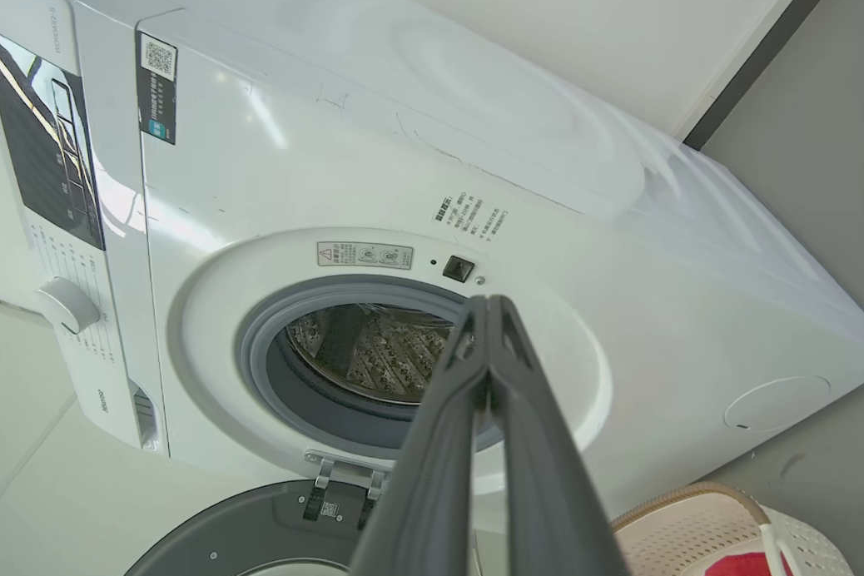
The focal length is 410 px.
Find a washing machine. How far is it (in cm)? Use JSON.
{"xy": [305, 169], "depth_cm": 28.1}
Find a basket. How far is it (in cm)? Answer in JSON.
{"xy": [705, 523], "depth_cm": 48.5}
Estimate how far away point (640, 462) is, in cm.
53.7
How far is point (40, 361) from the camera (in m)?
0.94
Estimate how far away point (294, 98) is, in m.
0.25
